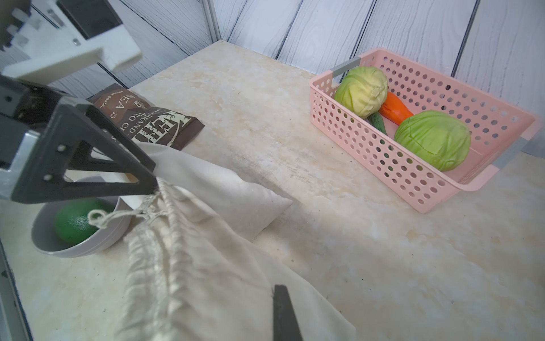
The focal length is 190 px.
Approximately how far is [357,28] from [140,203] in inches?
20.61

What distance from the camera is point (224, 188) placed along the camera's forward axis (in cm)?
22.6

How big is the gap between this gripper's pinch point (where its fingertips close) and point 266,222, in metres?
0.181

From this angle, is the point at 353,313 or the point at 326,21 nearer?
the point at 353,313

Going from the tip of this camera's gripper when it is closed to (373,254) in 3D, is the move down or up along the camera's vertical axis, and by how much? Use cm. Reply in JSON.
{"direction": "down", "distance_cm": 4.2}

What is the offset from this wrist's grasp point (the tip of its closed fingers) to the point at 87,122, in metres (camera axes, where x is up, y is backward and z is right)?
(0.088, -0.030, -0.121)

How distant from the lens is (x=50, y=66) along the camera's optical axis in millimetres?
127

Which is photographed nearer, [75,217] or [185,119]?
[75,217]

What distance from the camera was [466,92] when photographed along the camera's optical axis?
0.321 metres

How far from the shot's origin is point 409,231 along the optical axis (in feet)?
0.897

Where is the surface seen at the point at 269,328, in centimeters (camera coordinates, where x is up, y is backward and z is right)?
(-5.0, -7.0, 0.0)

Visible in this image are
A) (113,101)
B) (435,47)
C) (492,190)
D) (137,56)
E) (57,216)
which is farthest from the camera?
(113,101)

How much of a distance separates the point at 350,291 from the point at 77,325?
0.354 meters

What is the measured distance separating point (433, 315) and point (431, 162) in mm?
179

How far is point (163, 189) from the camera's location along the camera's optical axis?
0.500 feet

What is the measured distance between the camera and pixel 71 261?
0.287 metres

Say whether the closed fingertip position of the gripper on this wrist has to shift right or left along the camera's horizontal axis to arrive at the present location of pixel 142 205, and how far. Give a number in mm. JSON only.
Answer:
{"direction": "left", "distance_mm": 104}

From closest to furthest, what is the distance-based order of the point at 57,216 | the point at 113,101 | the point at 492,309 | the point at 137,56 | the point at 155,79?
the point at 137,56 < the point at 492,309 < the point at 57,216 < the point at 113,101 < the point at 155,79

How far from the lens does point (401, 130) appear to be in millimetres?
293

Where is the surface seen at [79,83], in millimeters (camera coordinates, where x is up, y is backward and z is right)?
(242, -500, -498)

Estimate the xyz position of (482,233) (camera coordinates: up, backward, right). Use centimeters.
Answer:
(-6.6, -26.6, 29.8)

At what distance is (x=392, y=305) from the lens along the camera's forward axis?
0.755 ft

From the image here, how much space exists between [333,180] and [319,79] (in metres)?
0.180

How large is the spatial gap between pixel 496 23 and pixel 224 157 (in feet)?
1.596

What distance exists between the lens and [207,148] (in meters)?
0.387

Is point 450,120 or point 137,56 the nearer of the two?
point 137,56

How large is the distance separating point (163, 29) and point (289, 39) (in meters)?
0.387
